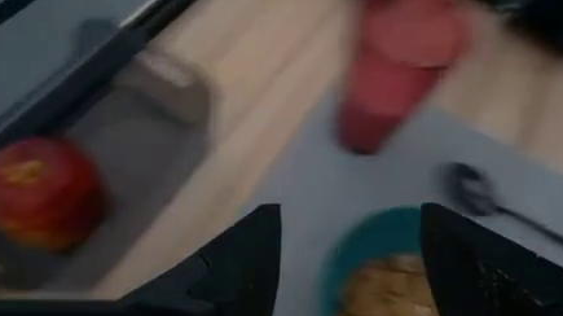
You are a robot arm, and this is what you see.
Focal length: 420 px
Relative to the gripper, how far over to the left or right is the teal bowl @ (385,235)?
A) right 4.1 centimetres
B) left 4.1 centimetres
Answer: A
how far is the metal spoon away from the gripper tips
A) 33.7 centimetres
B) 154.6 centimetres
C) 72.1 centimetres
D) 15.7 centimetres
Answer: A
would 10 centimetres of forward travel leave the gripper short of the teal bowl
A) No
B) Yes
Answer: B
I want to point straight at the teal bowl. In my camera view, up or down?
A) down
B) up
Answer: A
